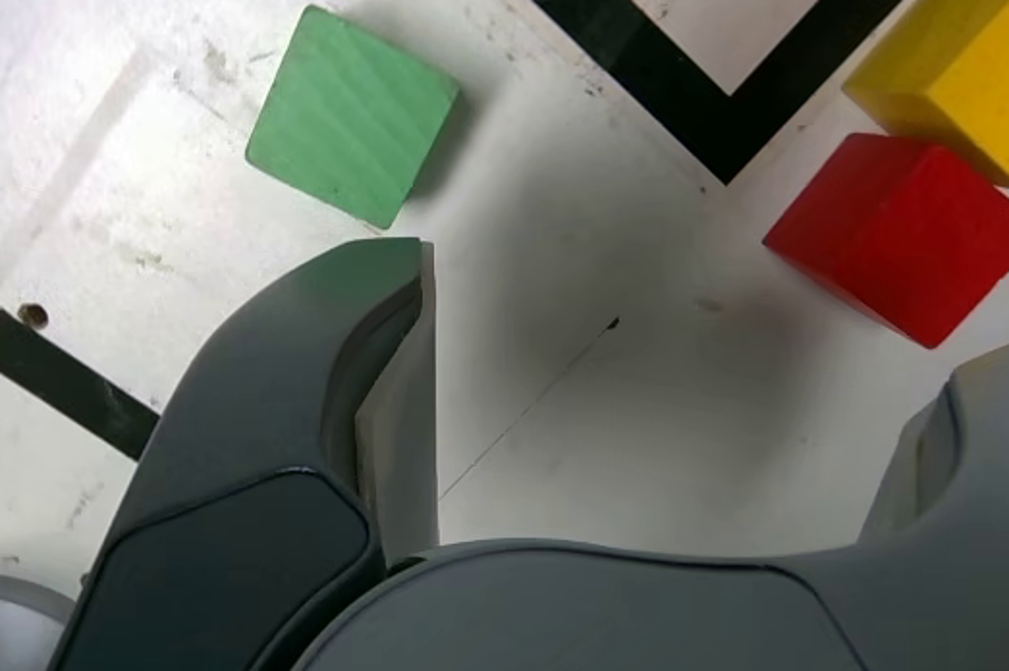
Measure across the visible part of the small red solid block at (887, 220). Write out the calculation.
Real span ~ 5.2 cm
Endpoints: (822, 170), (984, 295)
Apparent span = sqrt((984 - 822)**2 + (295 - 170)**2) = 205 px
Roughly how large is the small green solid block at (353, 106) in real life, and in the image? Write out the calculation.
Real span ~ 3.9 cm
Endpoints: (310, 193), (385, 43)
Apparent span = sqrt((385 - 310)**2 + (193 - 43)**2) = 168 px
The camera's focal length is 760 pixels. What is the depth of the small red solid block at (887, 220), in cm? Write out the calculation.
Distance from the camera = focal length * real span / apparent span = 760 * 5.2 / 205 = 19.3 cm
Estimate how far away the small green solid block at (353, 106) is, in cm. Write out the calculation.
Distance from the camera = focal length * real span / apparent span = 760 * 3.9 / 168 = 17.6 cm
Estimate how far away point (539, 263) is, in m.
0.228
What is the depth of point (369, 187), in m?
0.183
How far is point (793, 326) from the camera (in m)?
0.233
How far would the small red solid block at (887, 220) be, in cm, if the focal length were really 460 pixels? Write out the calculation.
Distance from the camera = focal length * real span / apparent span = 460 * 5.2 / 205 = 11.7 cm
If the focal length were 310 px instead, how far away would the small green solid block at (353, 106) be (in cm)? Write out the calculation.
Distance from the camera = focal length * real span / apparent span = 310 * 3.9 / 168 = 7.2 cm
